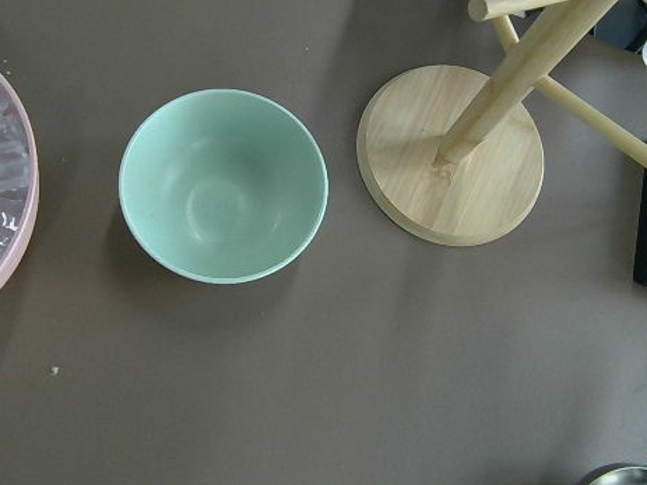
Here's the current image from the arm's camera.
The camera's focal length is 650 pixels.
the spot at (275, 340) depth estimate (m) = 0.45
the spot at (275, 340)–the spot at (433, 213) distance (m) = 0.15
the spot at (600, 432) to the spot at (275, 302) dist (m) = 0.25
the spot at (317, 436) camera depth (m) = 0.44
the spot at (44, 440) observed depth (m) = 0.41
